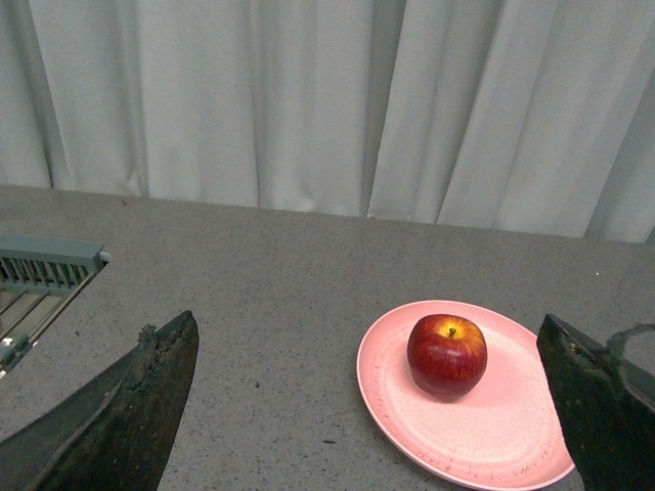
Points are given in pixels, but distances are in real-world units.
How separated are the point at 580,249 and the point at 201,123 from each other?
0.69 m

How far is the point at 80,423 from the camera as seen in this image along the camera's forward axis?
0.06 meters

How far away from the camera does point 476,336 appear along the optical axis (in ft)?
1.29

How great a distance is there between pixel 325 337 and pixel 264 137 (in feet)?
1.25

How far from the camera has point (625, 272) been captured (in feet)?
2.14

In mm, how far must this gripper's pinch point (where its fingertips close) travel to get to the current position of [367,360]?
350

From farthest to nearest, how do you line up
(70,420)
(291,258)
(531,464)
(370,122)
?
(370,122) → (291,258) → (531,464) → (70,420)

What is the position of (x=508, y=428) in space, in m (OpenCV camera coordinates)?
(0.176, 0.171, 0.393)

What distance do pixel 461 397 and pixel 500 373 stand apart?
0.06 m

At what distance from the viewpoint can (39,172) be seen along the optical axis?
0.76 m

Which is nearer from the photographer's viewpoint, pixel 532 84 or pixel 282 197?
pixel 532 84

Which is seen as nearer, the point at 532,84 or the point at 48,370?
the point at 48,370

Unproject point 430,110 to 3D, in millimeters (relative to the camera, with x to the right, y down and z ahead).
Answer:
(163, -221, 639)

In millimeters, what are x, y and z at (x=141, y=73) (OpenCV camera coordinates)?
(-296, -286, 649)

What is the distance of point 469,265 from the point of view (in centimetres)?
63.8

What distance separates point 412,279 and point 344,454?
0.29 meters

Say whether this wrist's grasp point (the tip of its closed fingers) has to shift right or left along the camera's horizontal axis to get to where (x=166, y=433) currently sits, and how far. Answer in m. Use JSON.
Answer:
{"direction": "left", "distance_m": 0.044}

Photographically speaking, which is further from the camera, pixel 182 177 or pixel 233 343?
pixel 182 177

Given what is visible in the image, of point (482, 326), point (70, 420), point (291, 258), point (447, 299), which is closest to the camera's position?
point (70, 420)

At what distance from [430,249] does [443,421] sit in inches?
12.98

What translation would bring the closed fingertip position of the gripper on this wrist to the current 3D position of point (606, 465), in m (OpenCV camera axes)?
(0.044, 0.023, -0.024)

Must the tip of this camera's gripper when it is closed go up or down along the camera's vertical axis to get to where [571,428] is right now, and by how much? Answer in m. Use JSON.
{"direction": "down", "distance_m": 0.020}

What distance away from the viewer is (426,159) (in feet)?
2.27

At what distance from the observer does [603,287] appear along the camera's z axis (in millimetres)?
612

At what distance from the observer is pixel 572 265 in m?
0.66

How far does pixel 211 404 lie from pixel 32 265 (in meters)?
0.40

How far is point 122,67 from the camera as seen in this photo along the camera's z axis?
661 millimetres
